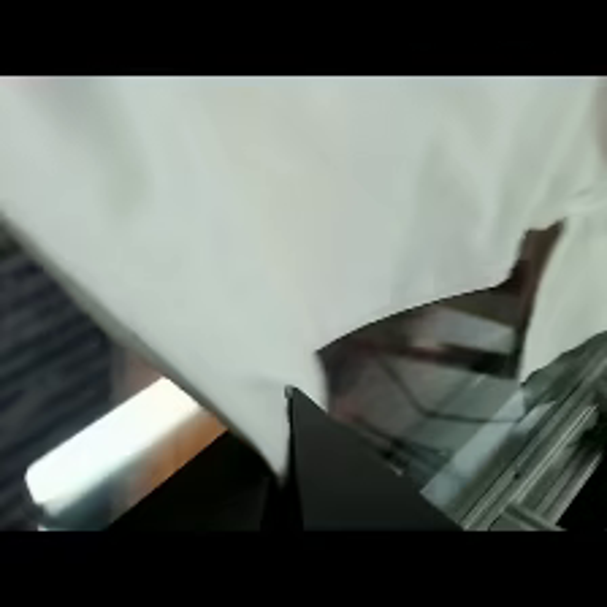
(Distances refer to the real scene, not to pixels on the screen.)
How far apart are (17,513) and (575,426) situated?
21.94 inches

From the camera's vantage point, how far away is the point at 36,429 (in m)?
0.198

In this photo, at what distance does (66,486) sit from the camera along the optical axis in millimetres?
214

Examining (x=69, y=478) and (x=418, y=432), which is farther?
(x=418, y=432)

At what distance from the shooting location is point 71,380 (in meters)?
0.200

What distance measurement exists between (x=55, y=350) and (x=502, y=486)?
1.510 feet

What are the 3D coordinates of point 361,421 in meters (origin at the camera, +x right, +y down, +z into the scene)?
(0.041, 0.056, 0.342)

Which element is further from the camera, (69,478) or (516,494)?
(516,494)

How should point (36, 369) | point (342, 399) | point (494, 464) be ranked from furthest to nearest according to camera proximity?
point (494, 464) > point (342, 399) > point (36, 369)

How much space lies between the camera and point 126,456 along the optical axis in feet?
0.746

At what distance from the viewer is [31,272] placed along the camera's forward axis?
178mm

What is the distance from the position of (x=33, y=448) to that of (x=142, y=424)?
39mm

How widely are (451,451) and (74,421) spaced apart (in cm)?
30.5

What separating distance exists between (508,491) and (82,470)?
449 millimetres

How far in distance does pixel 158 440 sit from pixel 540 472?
0.468 m

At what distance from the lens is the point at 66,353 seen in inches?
7.71

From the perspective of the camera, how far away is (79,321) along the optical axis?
0.640 feet

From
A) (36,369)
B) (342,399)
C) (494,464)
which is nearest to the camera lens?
(36,369)

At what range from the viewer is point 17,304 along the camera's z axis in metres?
0.178

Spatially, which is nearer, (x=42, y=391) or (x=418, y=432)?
(x=42, y=391)

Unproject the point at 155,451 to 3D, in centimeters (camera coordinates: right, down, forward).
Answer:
(-4.6, 5.0, 23.7)

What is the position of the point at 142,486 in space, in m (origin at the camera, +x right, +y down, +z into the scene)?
(-0.051, 0.063, 0.238)

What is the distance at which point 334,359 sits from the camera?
0.303 meters
